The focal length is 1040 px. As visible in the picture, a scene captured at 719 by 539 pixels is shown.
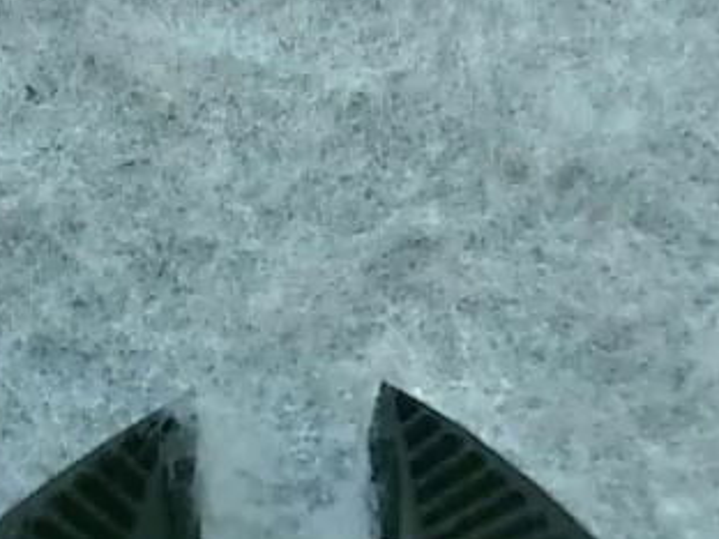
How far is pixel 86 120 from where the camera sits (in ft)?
0.44

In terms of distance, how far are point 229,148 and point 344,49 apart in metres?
0.02

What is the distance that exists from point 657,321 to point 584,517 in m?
0.03

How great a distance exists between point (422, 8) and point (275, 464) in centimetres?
6.2

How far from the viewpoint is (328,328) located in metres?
0.13

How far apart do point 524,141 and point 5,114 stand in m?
0.07

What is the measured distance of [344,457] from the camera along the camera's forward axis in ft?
0.43

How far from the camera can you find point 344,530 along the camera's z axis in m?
0.13

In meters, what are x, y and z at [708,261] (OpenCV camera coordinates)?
(0.043, -0.001, 0.136)

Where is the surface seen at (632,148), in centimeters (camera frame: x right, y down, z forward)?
(3.5, -1.5, 13.7)

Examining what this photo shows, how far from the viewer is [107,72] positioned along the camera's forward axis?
0.14 meters

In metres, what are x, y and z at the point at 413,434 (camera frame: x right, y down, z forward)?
(0.006, 0.019, 0.124)

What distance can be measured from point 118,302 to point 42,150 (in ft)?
0.07

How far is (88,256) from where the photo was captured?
0.13 meters

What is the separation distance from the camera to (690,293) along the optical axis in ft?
0.44

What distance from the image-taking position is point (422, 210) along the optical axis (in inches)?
5.33

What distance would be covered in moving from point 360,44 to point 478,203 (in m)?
0.03

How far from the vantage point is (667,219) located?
0.14 metres
